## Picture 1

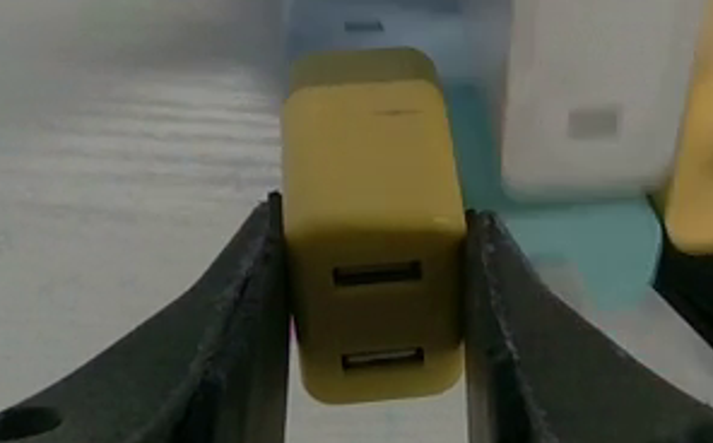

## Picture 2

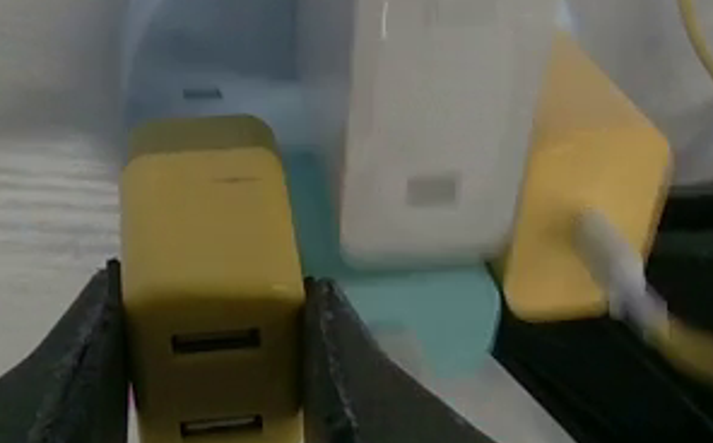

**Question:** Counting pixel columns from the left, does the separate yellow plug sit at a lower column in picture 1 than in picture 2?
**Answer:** no

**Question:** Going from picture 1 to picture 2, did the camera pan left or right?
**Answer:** right

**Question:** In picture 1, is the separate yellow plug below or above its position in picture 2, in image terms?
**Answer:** above

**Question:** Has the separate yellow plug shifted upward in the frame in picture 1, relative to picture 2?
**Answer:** yes

